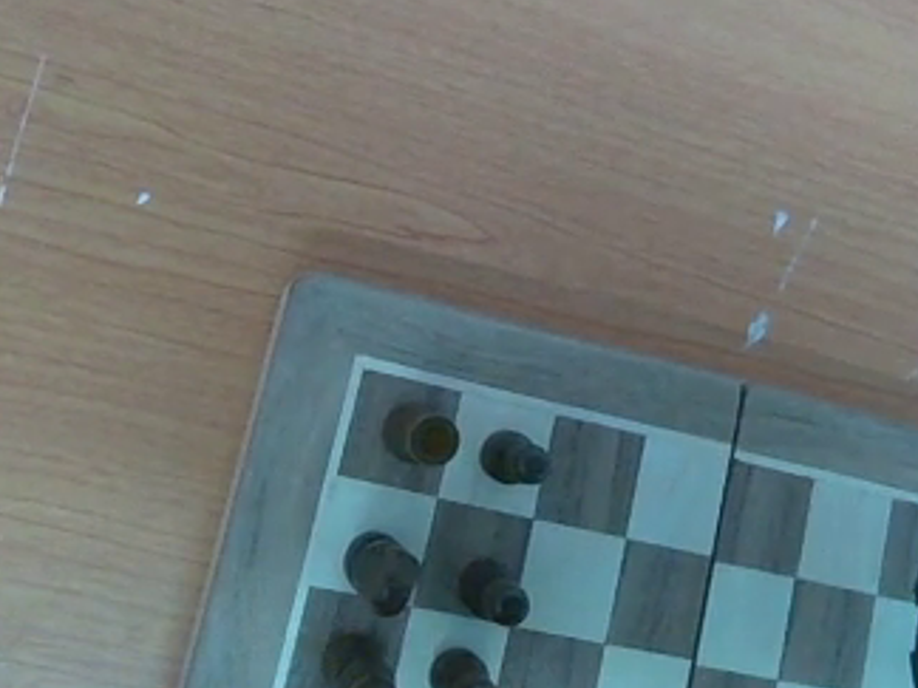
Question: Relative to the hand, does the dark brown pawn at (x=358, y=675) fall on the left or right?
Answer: I'm going with left.

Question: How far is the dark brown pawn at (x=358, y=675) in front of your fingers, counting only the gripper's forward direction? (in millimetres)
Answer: 139 mm forward.

